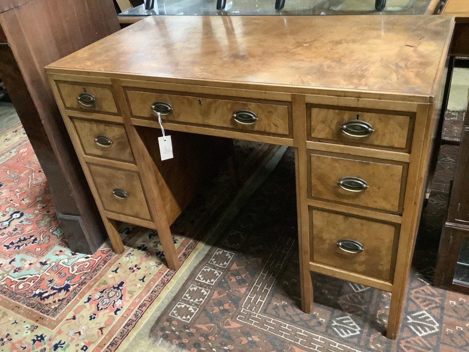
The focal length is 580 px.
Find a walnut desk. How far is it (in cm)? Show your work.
Pixel: (271, 100)
Edge pixels: (55, 89), (429, 151)
Span in the image = √((429 − 55)² + (151 − 89)²) = 379 px
Real span ≈ 115.1 cm
Depth = focal length × real span / span in the image = 580 × 115.1 / 379 = 176.1 cm
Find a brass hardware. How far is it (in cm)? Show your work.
Pixel: (357, 129)
Edge pixels: (340, 127), (374, 130)
Span in the image = √((374 − 340)² + (130 − 127)²) = 34 px
Real span ≈ 9.1 cm
Depth = focal length × real span / span in the image = 580 × 9.1 / 34 = 155.2 cm
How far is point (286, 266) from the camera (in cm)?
225.1
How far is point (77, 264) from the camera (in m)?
2.400
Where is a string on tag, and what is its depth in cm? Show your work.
Pixel: (161, 125)
Edge pixels: (158, 112), (165, 140)
Span in the image = √((165 − 158)² + (140 − 112)²) = 29 px
Real span ≈ 8.9 cm
Depth = focal length × real span / span in the image = 580 × 8.9 / 29 = 178.0 cm
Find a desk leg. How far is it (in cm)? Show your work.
Pixel: (303, 201)
Edge pixels: (297, 94), (307, 312)
Span in the image = √((307 − 297)² + (312 − 94)²) = 218 px
Real span ≈ 66.6 cm
Depth = focal length × real span / span in the image = 580 × 66.6 / 218 = 177.2 cm
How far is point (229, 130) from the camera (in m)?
1.768
